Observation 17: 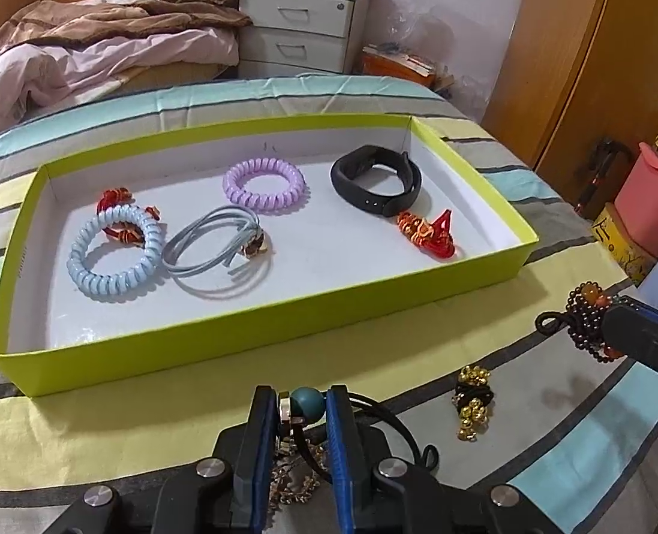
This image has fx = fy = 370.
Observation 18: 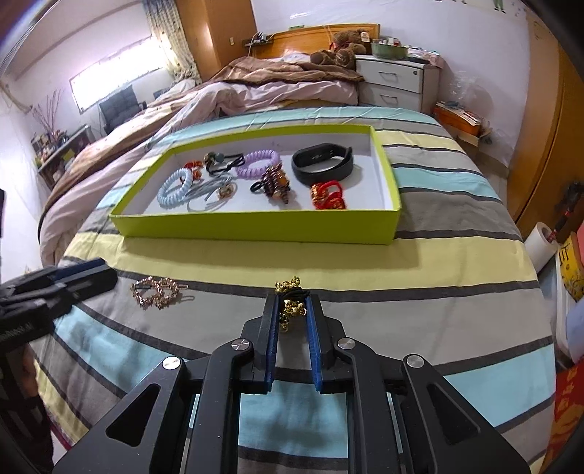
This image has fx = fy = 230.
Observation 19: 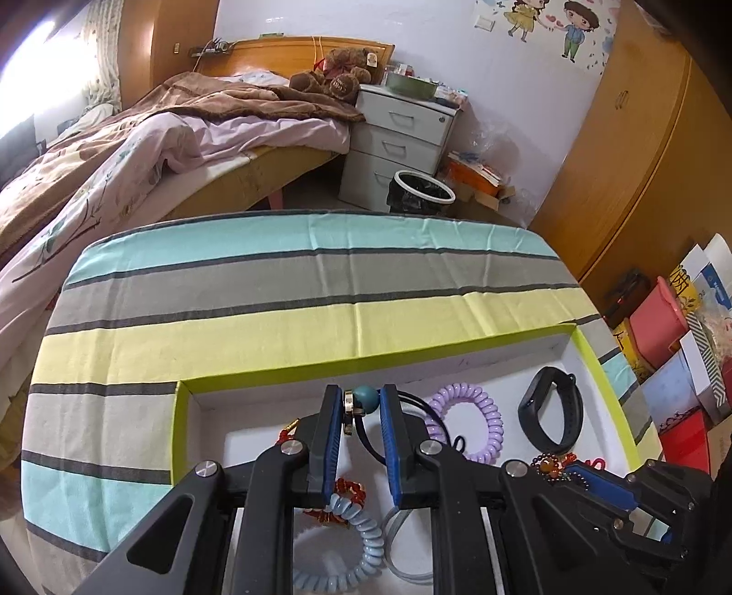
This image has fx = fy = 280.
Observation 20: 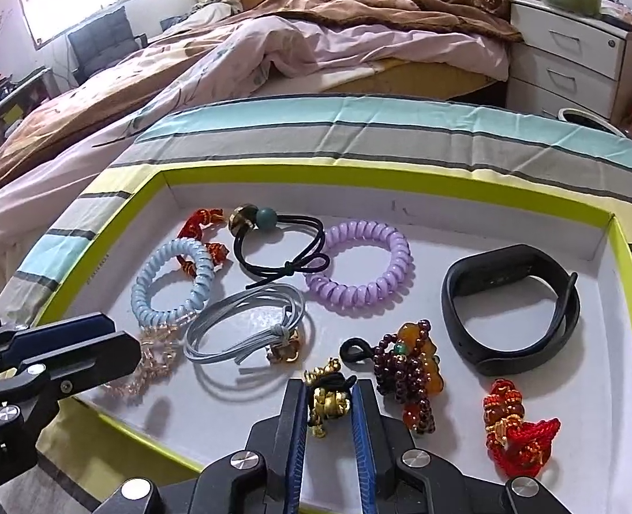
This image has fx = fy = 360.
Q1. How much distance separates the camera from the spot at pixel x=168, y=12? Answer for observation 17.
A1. 980 mm

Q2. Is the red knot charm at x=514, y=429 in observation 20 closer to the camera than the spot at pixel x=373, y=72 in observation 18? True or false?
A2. True

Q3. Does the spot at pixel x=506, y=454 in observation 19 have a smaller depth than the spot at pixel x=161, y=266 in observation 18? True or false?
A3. True

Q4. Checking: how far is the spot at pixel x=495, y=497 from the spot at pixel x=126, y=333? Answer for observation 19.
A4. 216 mm

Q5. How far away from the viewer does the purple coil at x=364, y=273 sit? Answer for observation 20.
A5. 171 mm

